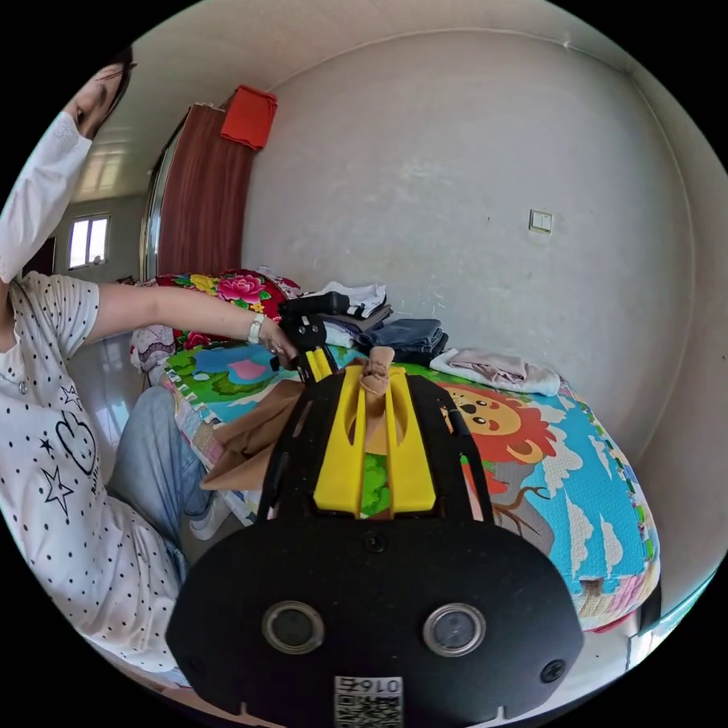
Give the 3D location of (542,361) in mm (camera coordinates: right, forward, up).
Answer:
(908, 930, 17)

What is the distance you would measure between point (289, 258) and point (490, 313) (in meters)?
1.36

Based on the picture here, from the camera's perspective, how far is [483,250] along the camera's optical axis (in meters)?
0.93

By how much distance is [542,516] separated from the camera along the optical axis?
0.23 metres

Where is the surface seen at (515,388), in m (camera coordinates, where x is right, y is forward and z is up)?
(0.537, 0.689, -0.086)

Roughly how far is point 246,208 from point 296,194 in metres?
0.61

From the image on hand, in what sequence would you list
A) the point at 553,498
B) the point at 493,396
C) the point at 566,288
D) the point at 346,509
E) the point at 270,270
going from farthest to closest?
1. the point at 270,270
2. the point at 566,288
3. the point at 493,396
4. the point at 553,498
5. the point at 346,509

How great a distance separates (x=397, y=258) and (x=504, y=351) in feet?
2.47

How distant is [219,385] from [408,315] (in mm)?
976

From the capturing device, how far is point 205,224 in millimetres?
1281

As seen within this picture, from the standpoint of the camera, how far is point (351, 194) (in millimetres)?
1160

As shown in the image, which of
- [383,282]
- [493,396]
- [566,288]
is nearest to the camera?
[493,396]

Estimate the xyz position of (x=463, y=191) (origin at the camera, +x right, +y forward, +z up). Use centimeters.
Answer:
(49.2, 88.2, 87.8)

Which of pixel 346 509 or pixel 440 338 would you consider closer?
pixel 346 509

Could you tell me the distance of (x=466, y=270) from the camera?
1004 millimetres

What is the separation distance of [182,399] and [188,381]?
0.261 feet

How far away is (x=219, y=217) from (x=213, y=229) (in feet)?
0.38

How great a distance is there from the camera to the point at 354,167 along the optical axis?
1.10 meters

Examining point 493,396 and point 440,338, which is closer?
point 493,396

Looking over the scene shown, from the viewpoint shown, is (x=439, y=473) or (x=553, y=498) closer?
(x=439, y=473)

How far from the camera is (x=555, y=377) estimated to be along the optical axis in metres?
0.62

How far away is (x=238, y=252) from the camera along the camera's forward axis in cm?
162.7

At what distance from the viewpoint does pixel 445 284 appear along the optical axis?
1078 millimetres
